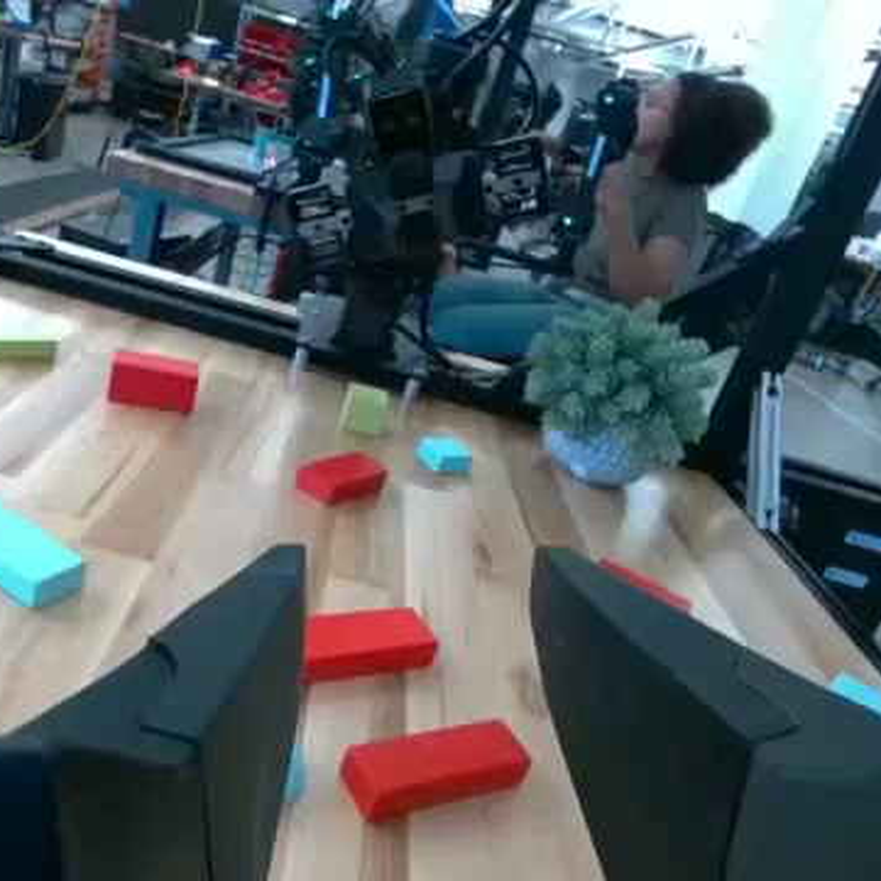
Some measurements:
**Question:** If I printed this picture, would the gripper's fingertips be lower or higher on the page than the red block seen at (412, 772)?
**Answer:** higher

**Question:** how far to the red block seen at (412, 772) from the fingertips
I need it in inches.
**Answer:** 8.4

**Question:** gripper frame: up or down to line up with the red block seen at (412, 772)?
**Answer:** down

